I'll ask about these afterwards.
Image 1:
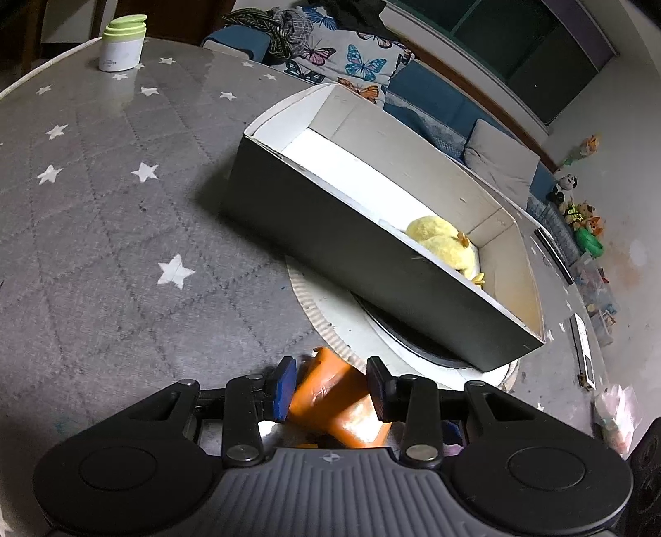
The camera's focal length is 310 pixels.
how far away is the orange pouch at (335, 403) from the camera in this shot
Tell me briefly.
143 millimetres from the camera.
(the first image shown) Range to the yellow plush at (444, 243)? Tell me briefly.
Depth: 237 millimetres.
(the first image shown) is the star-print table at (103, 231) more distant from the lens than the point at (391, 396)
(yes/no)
Yes.
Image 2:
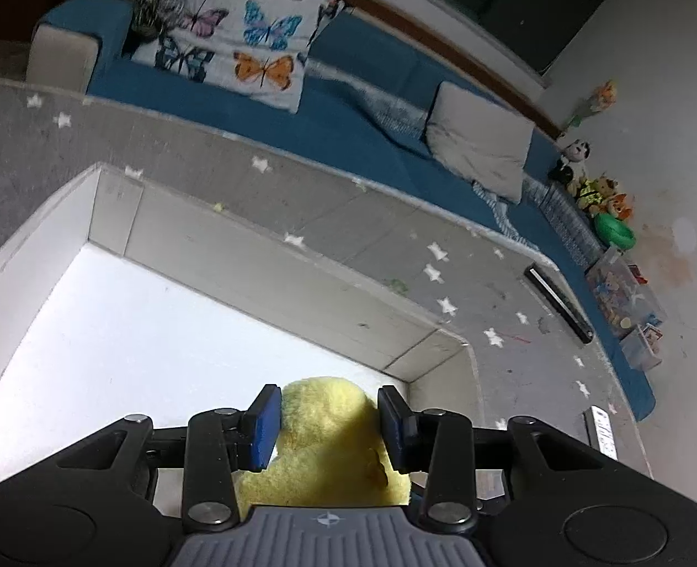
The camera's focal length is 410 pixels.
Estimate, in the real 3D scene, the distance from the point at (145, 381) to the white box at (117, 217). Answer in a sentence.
It comes to 102 millimetres.
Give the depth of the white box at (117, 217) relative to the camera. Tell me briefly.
Roughly 224 millimetres.
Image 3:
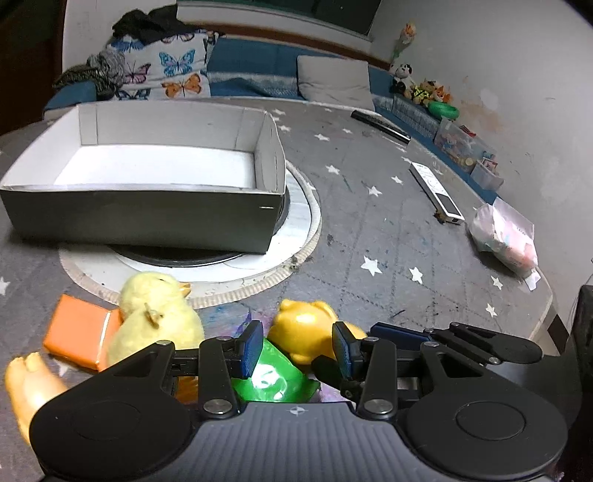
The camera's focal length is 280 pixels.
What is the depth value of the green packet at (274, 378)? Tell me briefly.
159 millimetres, roughly.
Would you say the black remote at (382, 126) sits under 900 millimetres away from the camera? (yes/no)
Yes.
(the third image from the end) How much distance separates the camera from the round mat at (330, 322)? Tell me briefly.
Around 208 millimetres.
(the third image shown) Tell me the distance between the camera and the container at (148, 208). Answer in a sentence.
I'd say 187 millimetres.
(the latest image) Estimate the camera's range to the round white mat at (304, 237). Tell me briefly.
Depth: 285 millimetres.
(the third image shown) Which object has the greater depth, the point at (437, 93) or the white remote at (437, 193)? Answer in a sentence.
My answer is the point at (437, 93).
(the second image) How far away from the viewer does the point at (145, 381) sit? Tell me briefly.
Estimated at 210 millimetres.
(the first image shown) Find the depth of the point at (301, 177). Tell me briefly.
165 millimetres, roughly.
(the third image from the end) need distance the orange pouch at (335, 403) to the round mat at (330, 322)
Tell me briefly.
About 73 millimetres, straight-line.
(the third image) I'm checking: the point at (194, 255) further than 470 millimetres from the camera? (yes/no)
No.
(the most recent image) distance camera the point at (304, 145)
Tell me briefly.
427 millimetres from the camera.
